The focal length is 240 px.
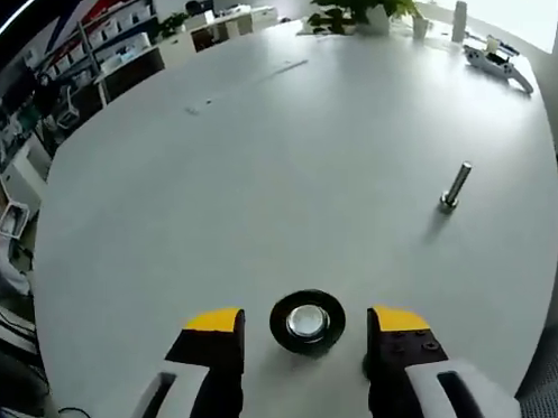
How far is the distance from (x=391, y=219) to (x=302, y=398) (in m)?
0.17

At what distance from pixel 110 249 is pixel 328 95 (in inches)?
15.56

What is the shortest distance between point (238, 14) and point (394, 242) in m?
3.35

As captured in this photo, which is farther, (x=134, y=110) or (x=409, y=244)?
(x=134, y=110)

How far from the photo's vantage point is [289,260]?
7.77 inches

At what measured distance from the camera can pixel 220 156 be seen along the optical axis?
0.30 meters

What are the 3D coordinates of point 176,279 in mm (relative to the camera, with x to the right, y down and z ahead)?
(-98, 67, 205)

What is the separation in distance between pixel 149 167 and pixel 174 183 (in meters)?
0.08

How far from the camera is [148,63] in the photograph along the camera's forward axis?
3162 millimetres

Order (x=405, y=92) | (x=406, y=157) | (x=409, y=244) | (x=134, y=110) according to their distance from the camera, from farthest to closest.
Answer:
(x=134, y=110) → (x=405, y=92) → (x=406, y=157) → (x=409, y=244)

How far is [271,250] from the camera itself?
0.677ft

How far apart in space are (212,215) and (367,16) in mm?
813

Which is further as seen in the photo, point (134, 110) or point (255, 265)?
point (134, 110)

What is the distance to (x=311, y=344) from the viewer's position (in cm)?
9.9

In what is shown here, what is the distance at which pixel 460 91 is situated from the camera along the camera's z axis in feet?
1.09

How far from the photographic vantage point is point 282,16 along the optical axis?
8.831 feet

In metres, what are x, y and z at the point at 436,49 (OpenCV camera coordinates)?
(0.501, -0.530, 0.520)

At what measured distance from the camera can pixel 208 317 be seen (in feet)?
0.32

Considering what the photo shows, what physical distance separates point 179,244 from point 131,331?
10.5 centimetres

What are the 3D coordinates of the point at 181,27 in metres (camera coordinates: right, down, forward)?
(-1.272, -2.199, 2.100)

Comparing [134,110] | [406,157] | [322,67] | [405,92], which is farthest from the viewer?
[134,110]

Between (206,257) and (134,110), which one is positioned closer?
(206,257)

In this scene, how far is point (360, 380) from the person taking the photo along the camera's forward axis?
0.13 metres
